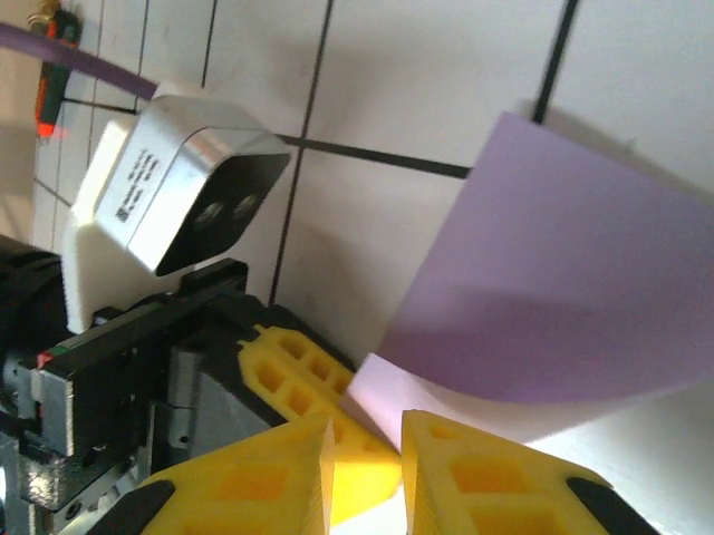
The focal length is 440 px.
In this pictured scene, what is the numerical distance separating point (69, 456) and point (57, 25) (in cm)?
45.2

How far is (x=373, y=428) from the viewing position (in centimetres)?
13.8

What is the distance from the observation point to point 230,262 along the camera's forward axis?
0.190 meters

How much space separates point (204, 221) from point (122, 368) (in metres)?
0.046

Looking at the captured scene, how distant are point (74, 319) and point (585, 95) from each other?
15.8 centimetres

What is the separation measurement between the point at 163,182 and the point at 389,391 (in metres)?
0.088

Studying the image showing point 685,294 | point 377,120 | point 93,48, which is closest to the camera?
point 685,294

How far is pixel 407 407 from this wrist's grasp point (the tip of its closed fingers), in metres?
0.046

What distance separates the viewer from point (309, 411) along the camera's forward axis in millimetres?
134

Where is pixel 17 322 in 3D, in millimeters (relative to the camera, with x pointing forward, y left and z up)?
(143, 111, -17)

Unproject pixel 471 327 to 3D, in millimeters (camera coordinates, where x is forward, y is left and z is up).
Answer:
(135, -35, -17)

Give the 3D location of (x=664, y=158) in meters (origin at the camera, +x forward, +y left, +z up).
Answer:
(0.101, -0.072, 0.026)

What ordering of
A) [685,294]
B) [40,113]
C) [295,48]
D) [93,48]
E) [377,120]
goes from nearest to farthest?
[685,294] → [377,120] → [295,48] → [93,48] → [40,113]

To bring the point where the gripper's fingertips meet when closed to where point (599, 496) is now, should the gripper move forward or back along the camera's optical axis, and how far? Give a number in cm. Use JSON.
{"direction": "back", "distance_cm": 3.5}

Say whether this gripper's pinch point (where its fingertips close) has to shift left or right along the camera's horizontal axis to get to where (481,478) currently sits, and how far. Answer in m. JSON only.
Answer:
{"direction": "right", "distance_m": 0.018}

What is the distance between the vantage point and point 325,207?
18.0cm

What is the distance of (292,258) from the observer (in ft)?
0.639

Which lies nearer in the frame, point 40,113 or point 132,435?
point 132,435

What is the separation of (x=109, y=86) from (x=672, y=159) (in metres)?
0.395

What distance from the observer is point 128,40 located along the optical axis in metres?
0.327

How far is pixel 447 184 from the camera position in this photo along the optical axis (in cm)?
14.1

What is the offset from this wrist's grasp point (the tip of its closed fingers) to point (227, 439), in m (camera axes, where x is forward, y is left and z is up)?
(0.032, 0.039, -0.013)

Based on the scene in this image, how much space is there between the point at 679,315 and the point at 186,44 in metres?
0.282

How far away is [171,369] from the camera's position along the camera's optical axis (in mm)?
132

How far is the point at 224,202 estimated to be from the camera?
119 mm

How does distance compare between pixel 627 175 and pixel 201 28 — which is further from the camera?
pixel 201 28

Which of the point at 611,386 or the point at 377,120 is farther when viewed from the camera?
the point at 377,120
